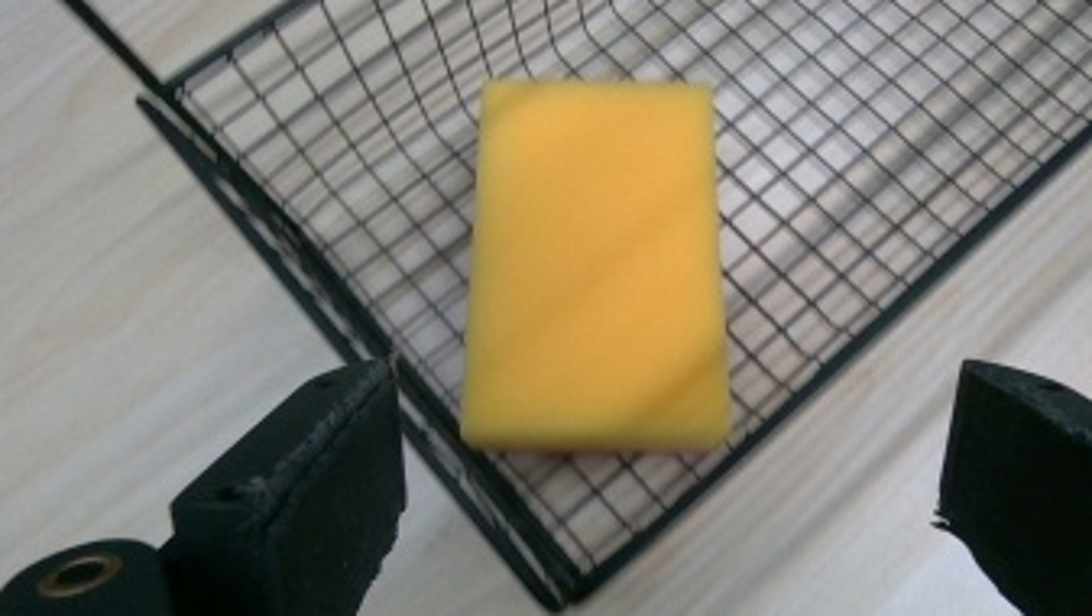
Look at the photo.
Any idea how far the yellow sponge @ (594, 335) is from the basket @ (918, 82)? Use centimetres. Tell me briefly.
Somewhere around 15.6 cm.

Check whether the yellow sponge @ (594, 335) measures more than 4 cm from side to side.
Yes.

hey which is further back, the basket @ (918, 82) or the yellow sponge @ (594, 335)
Tell me briefly.
It would be the basket.

